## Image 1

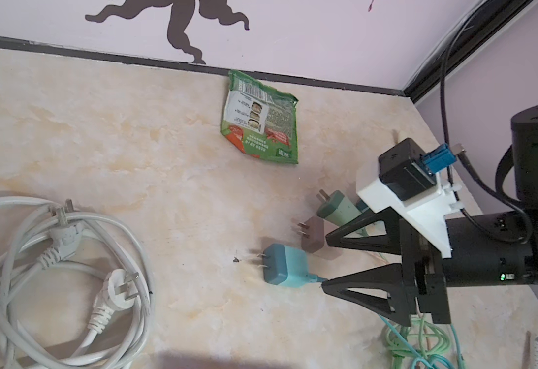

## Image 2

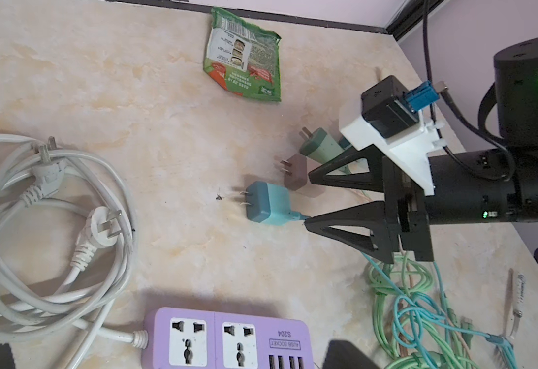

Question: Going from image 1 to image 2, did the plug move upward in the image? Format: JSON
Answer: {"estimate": "yes"}

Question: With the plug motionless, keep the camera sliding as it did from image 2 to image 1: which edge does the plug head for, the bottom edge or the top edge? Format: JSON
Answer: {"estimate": "the bottom edge"}

